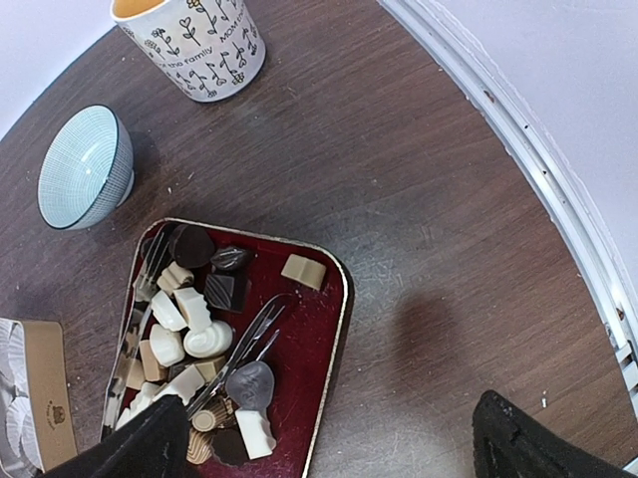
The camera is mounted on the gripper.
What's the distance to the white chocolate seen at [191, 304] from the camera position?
around 210 millimetres

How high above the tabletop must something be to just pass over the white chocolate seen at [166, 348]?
around 31 millimetres

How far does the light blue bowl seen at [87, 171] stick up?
around 59 millimetres

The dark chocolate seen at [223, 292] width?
around 29 millimetres

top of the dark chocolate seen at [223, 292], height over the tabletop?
around 20 millimetres

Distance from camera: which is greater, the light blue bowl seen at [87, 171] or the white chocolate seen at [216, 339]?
the light blue bowl

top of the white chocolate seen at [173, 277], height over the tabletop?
around 26 millimetres

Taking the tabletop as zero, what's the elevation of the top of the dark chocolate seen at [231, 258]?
around 15 millimetres

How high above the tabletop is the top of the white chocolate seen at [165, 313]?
around 31 millimetres

